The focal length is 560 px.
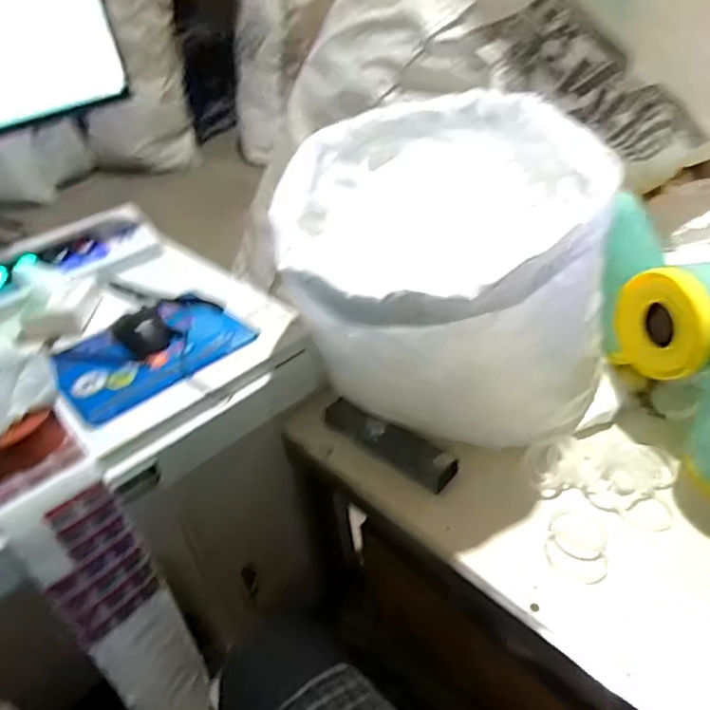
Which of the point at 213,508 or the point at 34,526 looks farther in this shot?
the point at 213,508

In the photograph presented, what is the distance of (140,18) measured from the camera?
7.746ft

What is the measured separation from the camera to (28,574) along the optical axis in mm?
579

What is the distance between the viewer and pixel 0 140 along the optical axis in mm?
1934

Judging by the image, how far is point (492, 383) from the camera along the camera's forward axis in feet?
2.00

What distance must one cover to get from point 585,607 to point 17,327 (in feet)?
2.61

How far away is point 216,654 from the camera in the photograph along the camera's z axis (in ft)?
2.83

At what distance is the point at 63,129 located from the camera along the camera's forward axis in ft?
7.33

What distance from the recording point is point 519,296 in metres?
0.49

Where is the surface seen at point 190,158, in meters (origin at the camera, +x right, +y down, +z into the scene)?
(-0.792, -0.943, 2.673)

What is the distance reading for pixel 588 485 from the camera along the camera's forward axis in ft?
2.17

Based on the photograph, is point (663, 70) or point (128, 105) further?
point (128, 105)

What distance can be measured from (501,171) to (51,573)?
0.66 meters

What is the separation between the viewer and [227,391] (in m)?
0.71

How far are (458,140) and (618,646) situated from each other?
0.58 metres

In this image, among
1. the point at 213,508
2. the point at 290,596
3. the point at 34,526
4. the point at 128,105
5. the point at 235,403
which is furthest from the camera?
the point at 128,105

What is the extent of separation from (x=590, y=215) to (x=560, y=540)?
35.4 centimetres

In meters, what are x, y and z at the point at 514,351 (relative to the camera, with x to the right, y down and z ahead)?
(0.164, -0.003, 0.570)

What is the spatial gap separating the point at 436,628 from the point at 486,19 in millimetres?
938

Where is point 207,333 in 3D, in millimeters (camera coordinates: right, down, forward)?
(-207, -30, 781)

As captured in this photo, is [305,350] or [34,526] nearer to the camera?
[34,526]

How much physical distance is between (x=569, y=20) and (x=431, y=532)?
750 millimetres

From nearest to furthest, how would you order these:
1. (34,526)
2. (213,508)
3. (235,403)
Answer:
(34,526)
(235,403)
(213,508)
